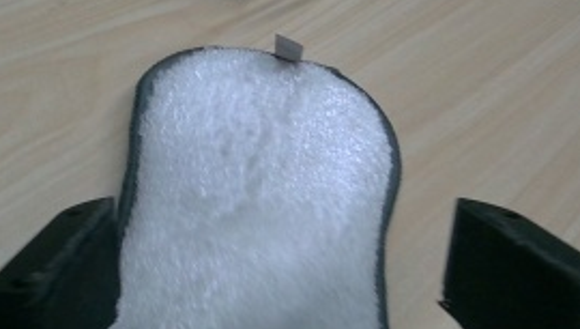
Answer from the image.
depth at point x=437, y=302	165 mm
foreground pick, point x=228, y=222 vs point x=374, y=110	point x=228, y=222
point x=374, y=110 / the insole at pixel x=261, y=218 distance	70 mm
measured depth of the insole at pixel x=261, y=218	162 mm
